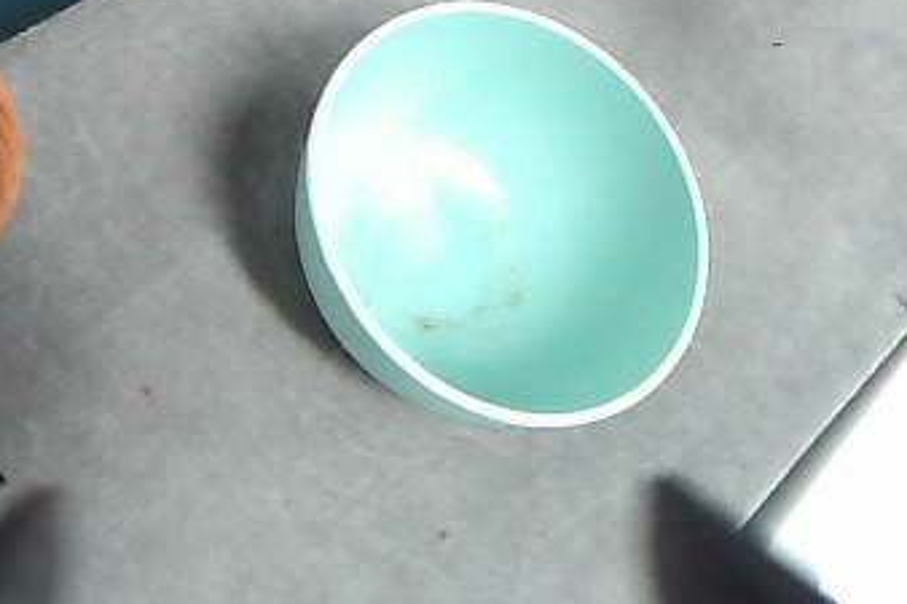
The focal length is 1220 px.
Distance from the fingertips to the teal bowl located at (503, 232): 26.6 cm.
